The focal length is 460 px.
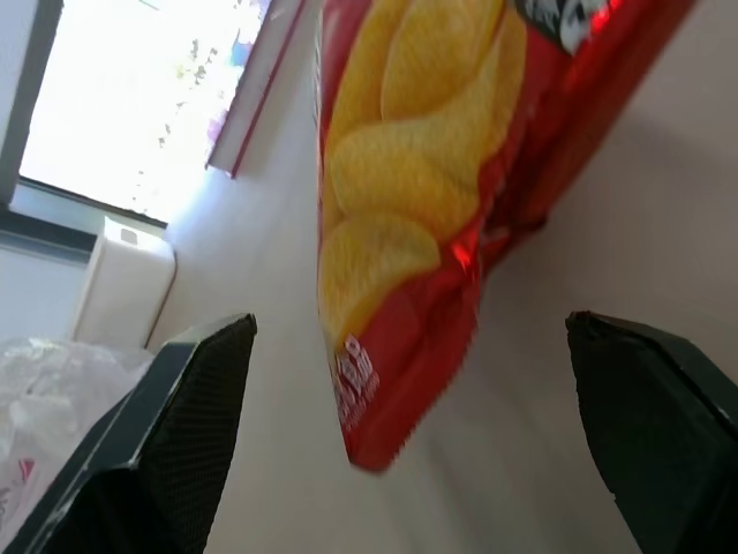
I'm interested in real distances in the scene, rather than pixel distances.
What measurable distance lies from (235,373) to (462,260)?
0.168 feet

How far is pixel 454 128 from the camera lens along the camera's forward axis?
0.091m

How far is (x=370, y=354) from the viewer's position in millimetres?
111

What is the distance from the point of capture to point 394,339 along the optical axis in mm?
105

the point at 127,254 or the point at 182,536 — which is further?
the point at 127,254

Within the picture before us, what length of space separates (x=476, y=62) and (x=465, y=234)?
0.107 feet

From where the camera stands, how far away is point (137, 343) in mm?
617

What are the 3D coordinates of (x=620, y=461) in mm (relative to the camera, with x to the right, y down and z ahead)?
(45, 32, 78)

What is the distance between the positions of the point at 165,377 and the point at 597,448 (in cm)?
7.8

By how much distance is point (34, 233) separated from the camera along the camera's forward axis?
0.879 metres

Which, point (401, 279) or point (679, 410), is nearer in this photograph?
point (679, 410)

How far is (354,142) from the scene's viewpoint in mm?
113

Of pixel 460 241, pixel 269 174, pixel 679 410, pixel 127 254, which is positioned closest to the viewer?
pixel 679 410

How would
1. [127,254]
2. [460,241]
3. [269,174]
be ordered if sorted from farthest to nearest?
[127,254]
[269,174]
[460,241]

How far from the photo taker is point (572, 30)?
0.073 meters

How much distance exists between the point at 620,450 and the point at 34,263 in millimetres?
1005

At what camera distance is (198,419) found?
2.82 inches

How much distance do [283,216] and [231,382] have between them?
24.9 cm

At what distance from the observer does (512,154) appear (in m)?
0.085

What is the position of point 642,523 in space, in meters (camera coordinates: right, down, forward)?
(0.045, 0.040, 0.072)

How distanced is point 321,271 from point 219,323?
41 millimetres

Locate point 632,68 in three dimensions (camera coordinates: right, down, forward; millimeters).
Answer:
(46, -35, 76)

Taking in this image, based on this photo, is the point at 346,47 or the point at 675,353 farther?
the point at 346,47
